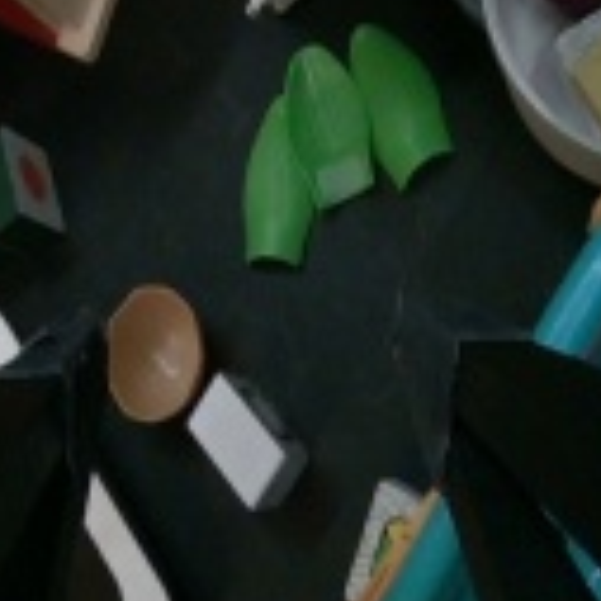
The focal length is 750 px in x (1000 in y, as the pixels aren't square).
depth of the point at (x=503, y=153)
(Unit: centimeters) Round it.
31 cm

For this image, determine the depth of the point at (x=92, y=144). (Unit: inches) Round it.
14 in

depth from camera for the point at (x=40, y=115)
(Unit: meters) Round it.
0.37 m

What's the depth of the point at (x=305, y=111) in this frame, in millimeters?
319 mm

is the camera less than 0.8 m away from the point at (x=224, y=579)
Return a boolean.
true

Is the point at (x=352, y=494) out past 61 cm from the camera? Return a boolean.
false

